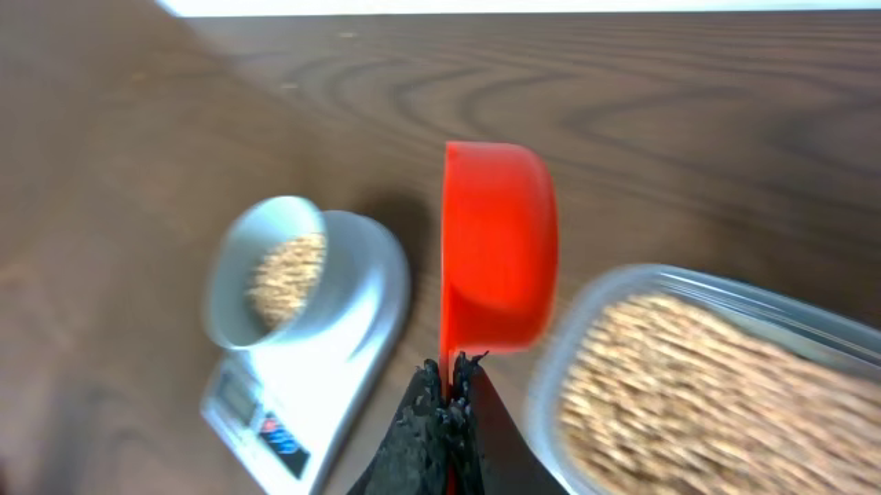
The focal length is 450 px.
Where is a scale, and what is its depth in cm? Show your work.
Pixel: (292, 380)
Edges: (245, 465), (340, 212)
Size in pixels = √((340 - 245)² + (465 - 212)²) = 270 px
Real size ≈ 22.2 cm
Distance = focal length · real size / size in pixels = 450 · 22.2 / 270 = 37.0 cm
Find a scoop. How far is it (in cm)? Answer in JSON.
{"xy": [500, 255], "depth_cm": 9.5}
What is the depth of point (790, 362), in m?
0.187
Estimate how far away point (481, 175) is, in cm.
10.1
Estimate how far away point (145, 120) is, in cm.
77.9
